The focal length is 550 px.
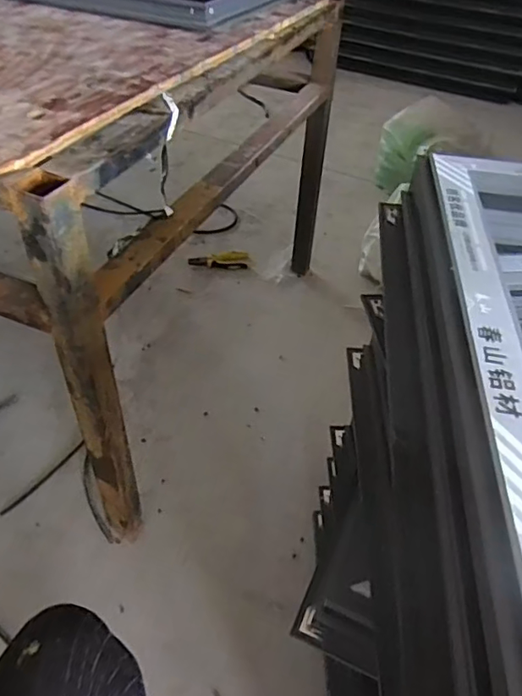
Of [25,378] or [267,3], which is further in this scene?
[25,378]

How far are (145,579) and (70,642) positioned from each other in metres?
0.52

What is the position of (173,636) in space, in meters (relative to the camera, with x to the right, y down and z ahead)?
(-0.147, 0.486, 0.921)

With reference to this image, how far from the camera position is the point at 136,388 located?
1322mm

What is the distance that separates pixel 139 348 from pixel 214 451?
0.39 meters

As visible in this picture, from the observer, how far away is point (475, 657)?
0.24 m

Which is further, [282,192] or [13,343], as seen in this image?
[282,192]

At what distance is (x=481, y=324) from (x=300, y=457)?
0.89 m

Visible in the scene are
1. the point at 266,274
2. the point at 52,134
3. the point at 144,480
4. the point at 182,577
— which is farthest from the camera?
the point at 266,274

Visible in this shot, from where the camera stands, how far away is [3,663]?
498 mm

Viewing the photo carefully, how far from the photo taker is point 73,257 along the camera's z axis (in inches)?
23.65

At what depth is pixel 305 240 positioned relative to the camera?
1.59 meters

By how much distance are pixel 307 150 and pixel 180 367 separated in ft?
2.12

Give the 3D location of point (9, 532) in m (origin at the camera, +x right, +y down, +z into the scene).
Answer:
(-0.479, 0.352, 1.041)

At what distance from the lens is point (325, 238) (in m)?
1.72

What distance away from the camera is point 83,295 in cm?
64.7

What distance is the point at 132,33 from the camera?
85.4 cm

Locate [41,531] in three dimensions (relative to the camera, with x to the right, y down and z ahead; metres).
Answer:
(-0.419, 0.351, 1.043)

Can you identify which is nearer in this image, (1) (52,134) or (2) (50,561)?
(1) (52,134)

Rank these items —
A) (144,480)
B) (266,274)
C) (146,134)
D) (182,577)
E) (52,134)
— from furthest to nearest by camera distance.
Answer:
(266,274)
(144,480)
(182,577)
(146,134)
(52,134)

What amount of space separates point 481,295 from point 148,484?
3.025 ft

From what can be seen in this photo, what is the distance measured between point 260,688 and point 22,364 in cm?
88.0

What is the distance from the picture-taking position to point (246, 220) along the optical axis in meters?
1.87
